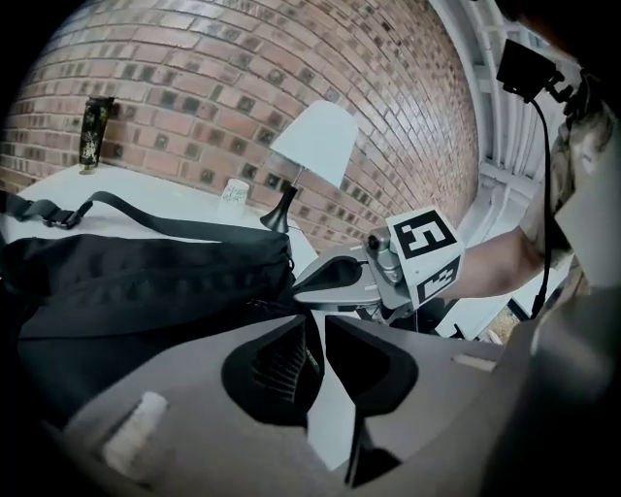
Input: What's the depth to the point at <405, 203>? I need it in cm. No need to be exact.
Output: Around 84cm.
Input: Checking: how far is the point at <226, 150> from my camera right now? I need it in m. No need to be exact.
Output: Around 0.35m.
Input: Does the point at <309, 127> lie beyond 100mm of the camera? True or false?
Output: True.
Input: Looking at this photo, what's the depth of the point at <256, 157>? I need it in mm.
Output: Around 401mm.
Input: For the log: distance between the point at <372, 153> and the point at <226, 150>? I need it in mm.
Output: Around 559mm.
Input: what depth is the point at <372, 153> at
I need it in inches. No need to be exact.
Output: Around 21in.
